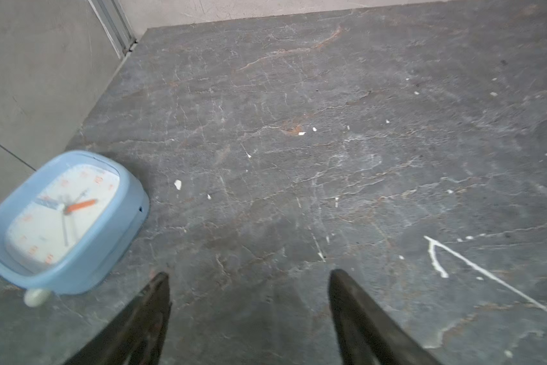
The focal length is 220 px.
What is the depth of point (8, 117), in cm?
25.1
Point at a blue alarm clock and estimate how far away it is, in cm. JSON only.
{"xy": [59, 218], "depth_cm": 16.2}
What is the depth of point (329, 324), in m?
0.130
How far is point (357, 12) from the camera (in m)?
0.358
